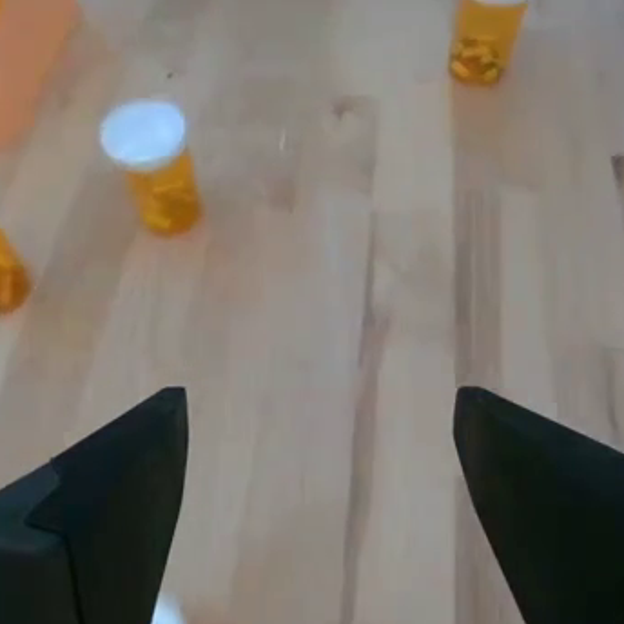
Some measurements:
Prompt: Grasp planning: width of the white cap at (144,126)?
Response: It measures about 4.5 cm.

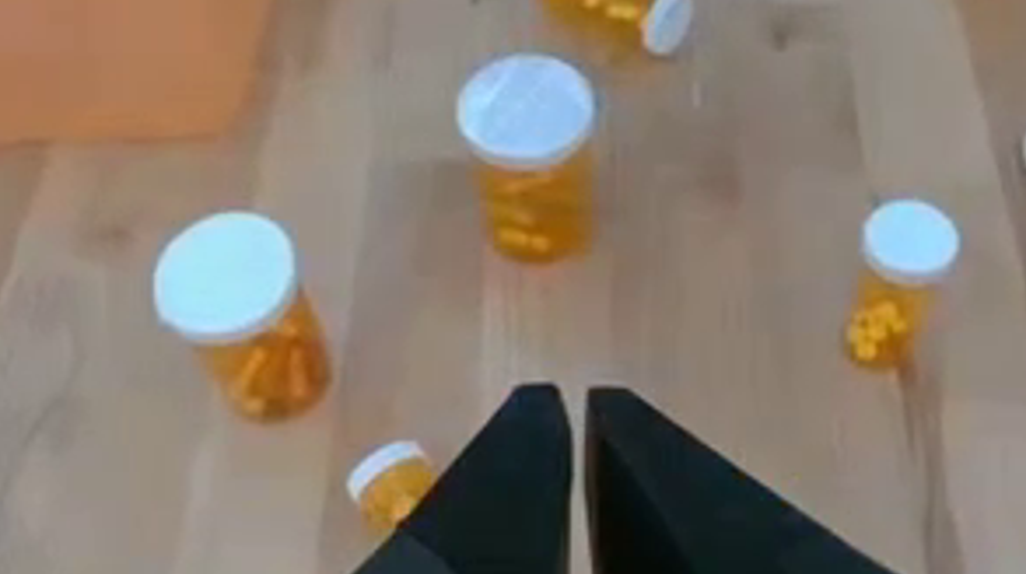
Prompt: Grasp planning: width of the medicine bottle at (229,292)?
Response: It measures about 3.8 cm.

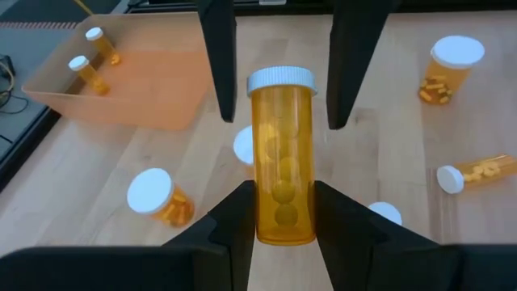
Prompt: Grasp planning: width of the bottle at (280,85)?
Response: It measures about 2.1 cm.

